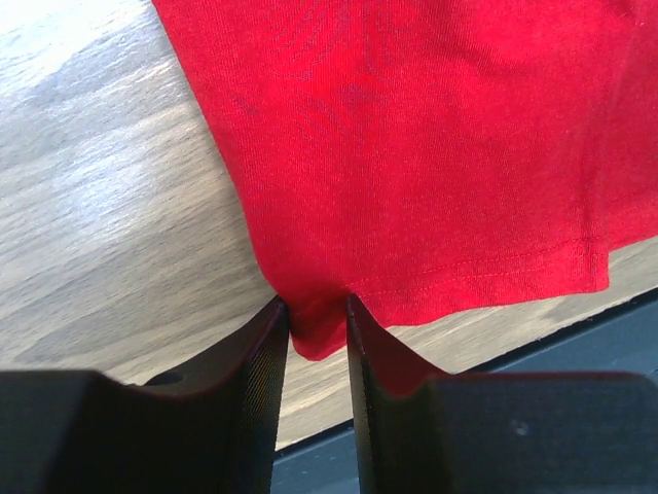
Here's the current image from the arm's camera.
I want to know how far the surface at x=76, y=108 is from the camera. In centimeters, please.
10.1
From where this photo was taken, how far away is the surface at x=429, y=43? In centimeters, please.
11.0
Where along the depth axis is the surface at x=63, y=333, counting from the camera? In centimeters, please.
13.6
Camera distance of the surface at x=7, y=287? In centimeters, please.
12.3
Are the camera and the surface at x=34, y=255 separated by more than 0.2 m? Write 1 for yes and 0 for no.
0
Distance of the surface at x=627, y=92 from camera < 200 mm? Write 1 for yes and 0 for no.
1
